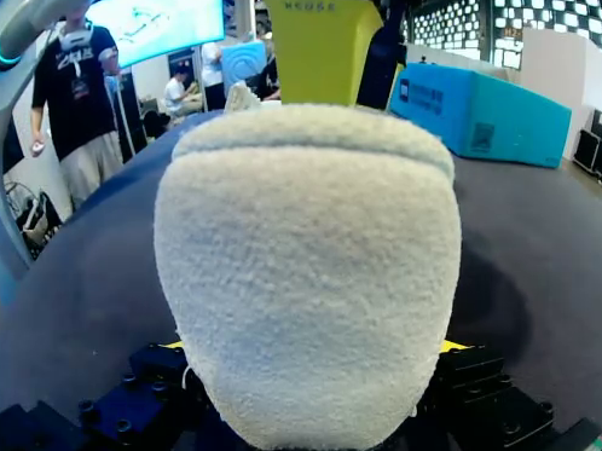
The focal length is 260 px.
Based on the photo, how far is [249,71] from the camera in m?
2.64

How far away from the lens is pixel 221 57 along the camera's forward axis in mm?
2523

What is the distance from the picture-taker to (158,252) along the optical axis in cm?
5.0

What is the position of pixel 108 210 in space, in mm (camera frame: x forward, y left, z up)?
(285, 274, 25)

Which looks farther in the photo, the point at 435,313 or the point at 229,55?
the point at 229,55

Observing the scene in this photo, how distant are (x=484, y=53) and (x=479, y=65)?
495mm

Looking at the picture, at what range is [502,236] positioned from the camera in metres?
0.18

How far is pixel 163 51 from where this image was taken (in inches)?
50.03

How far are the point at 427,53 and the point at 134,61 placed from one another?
545.0cm

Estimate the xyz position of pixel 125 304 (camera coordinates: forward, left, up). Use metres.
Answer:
(0.155, 0.137, -0.057)

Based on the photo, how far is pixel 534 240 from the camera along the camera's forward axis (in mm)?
171

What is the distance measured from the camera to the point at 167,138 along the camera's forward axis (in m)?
0.57

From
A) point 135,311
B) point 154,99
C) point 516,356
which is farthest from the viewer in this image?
point 154,99

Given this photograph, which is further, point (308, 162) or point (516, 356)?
point (516, 356)

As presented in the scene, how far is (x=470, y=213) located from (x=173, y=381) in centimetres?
26.5

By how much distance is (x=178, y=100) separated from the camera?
3.35 meters

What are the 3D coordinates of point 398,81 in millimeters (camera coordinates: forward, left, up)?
(518, -229, 356)

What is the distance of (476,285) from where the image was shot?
0.471ft

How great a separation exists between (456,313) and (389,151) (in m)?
0.14

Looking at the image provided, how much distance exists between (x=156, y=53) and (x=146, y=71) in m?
2.33

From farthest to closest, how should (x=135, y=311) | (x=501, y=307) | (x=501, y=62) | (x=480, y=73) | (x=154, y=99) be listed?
(x=501, y=62), (x=154, y=99), (x=480, y=73), (x=135, y=311), (x=501, y=307)

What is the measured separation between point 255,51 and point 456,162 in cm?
307.6

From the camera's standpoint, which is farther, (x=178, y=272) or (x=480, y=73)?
(x=480, y=73)
